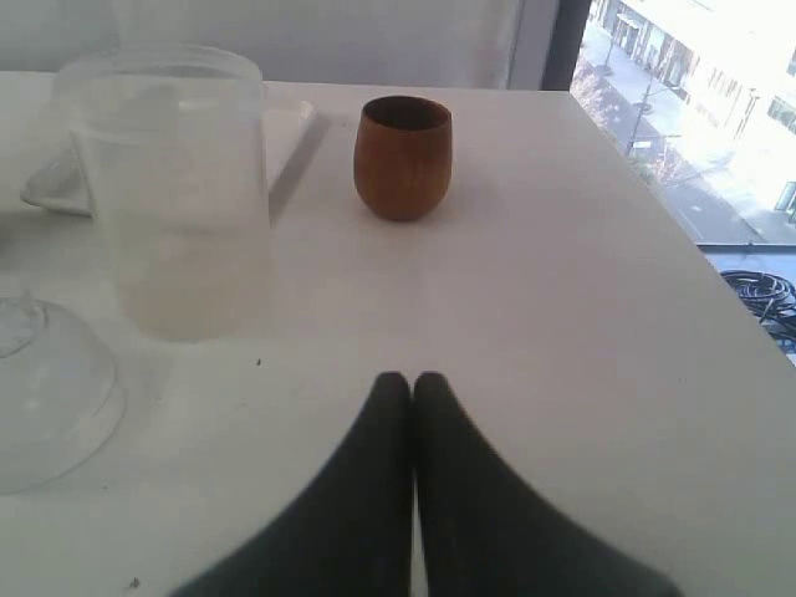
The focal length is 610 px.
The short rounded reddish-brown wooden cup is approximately 7.1 centimetres in width.
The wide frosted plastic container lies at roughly 27.9 centimetres from the camera.
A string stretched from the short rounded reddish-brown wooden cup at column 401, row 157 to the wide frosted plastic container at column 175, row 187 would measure 17.9 centimetres.
